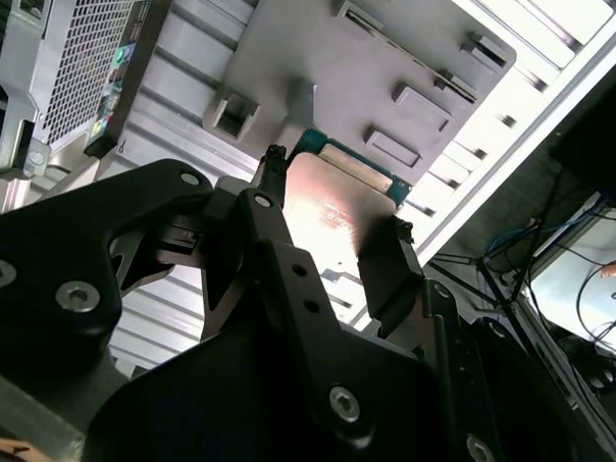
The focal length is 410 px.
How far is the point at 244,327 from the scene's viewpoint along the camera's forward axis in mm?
77

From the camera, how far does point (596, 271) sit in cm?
137.4

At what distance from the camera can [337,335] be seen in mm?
75

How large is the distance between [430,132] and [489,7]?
0.112 m

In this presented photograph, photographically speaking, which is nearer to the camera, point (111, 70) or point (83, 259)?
point (83, 259)

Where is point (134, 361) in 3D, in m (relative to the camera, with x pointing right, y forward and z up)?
(-0.253, 0.581, -0.190)

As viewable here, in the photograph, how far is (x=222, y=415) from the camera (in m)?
0.060

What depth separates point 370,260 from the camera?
151 millimetres

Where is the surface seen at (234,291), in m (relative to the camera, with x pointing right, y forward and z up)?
(-0.017, 0.095, -0.014)

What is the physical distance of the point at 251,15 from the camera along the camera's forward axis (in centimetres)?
34.7

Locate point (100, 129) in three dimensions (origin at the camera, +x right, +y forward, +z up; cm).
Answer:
(-19.0, 36.5, 9.3)

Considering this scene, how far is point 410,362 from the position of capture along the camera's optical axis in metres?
0.087

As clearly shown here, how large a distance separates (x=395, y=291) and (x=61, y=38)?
22.4 cm

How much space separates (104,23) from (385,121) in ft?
0.805

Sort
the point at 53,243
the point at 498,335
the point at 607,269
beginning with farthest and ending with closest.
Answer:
the point at 607,269 → the point at 498,335 → the point at 53,243

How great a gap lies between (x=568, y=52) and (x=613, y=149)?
947 mm

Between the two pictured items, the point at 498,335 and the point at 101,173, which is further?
the point at 101,173

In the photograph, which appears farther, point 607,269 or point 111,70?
point 607,269

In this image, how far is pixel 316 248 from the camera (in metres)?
0.156

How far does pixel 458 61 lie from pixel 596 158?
1028mm

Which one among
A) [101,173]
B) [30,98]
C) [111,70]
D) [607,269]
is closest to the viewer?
[30,98]

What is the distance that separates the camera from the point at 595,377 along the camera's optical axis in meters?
1.762

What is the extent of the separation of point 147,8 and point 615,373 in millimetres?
2154
